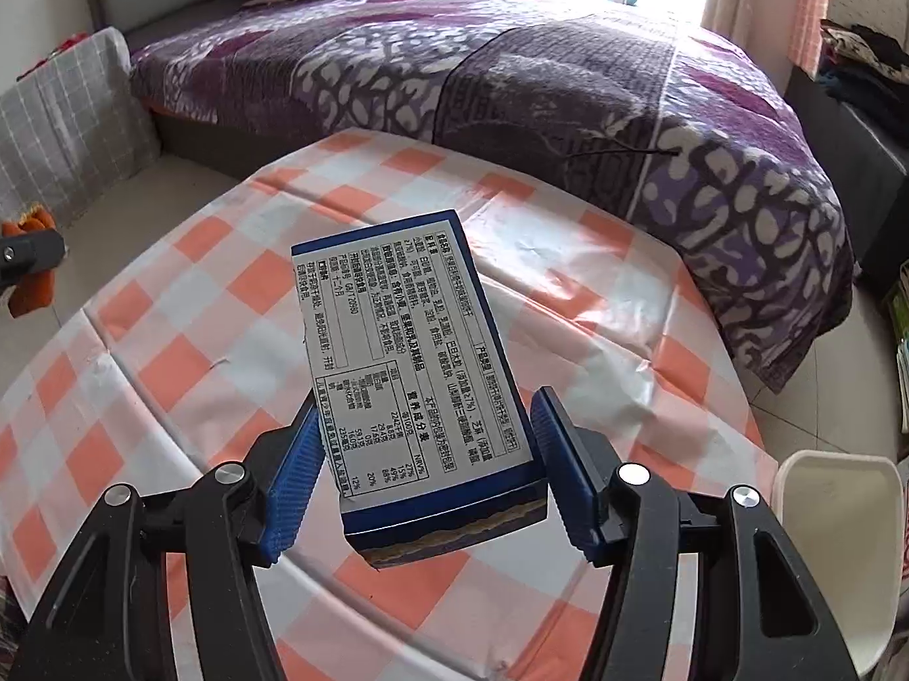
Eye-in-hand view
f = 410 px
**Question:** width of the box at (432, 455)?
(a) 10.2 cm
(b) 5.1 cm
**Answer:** b

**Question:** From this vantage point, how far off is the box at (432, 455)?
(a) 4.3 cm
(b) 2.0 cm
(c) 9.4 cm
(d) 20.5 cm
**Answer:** c

